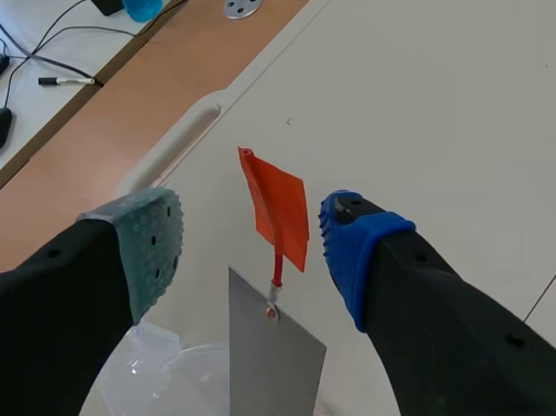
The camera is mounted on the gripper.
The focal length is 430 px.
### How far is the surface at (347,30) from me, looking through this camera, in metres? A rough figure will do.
0.36 metres, roughly.

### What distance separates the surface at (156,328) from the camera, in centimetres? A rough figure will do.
About 30 centimetres from the camera.

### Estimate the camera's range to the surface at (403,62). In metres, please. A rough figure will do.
The depth is 0.33 metres.

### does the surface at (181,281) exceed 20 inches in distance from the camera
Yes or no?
no

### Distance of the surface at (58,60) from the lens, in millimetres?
845 millimetres, roughly.

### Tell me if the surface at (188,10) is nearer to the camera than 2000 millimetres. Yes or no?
yes

